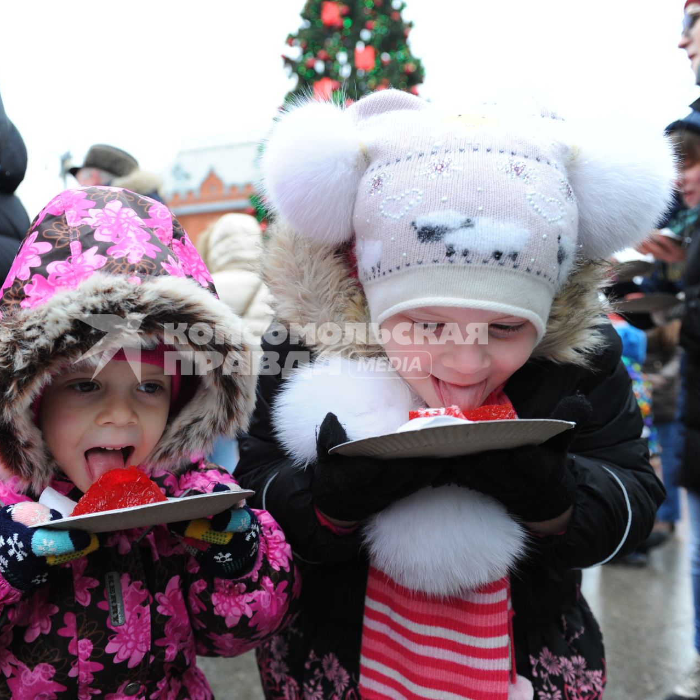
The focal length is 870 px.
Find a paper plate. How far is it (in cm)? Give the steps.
Pixel: (455, 439)
Edges: (329, 451), (571, 426)
Size in pixels = sqrt((571 - 329)**2 + (451 - 426)**2) = 243 px
Physical size ~ 17.8 cm
Distance from the camera = focal length * physical size / size in pixels = 870 * 17.8 / 243 = 63.7 cm
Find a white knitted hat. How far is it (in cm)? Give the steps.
Pixel: (465, 198)
Edges: (263, 182), (664, 211)
Size in pixels = sqrt((664 - 263)**2 + (211 - 182)**2) = 402 px
Physical size ~ 34.8 cm
Distance from the camera = focal length * physical size / size in pixels = 870 * 34.8 / 402 = 75.3 cm
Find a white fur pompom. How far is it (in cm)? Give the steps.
Pixel: (445, 541)
Edges: (365, 541), (525, 541)
Size in pixels = 525 - 365 = 160 px
Physical size ~ 13.3 cm
Distance from the camera = focal length * physical size / size in pixels = 870 * 13.3 / 160 = 72.3 cm
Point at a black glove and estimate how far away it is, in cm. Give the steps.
Pixel: (525, 470)
Edges: (434, 484), (590, 413)
Size in pixels = sqrt((590 - 434)**2 + (484 - 413)**2) = 171 px
Physical size ~ 13.6 cm
Distance from the camera = focal length * physical size / size in pixels = 870 * 13.6 / 171 = 69.2 cm
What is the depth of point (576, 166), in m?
0.78
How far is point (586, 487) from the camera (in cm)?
76.3
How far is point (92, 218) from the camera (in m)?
0.79
